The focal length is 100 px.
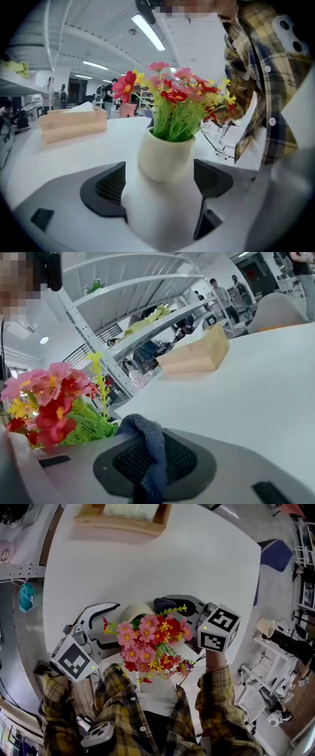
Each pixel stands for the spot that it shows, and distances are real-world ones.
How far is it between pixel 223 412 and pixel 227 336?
7.005 feet

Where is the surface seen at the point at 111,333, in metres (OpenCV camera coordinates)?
(-3.399, -3.299, 6.467)

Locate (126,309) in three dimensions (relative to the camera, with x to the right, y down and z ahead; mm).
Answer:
(-373, -842, 1025)

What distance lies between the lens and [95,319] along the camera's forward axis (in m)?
0.77

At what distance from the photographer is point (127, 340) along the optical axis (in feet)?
1.95

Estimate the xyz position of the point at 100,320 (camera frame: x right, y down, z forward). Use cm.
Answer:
(-59.4, -60.4, 85.3)

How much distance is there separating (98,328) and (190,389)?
1.23 m

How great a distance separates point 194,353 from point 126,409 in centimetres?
32.3

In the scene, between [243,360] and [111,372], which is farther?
[111,372]

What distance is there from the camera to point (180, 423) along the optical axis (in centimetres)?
15.8

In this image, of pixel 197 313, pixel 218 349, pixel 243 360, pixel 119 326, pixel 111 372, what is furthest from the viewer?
pixel 119 326

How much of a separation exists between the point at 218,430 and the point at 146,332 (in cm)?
68.2

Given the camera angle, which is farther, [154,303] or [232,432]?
[154,303]

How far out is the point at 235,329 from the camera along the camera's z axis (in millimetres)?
1315

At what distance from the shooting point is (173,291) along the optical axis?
4.184 ft

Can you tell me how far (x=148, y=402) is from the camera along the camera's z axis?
0.31 metres

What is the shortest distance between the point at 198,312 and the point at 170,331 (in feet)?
7.15

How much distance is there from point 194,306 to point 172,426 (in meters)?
1.18

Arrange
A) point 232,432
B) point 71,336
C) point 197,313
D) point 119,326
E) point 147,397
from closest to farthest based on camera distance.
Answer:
point 232,432 → point 147,397 → point 197,313 → point 71,336 → point 119,326

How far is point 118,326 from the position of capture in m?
6.74

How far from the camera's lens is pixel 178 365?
0.31 metres

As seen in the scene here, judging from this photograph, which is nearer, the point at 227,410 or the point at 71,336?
the point at 227,410

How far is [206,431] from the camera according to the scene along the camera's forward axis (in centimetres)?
11.6
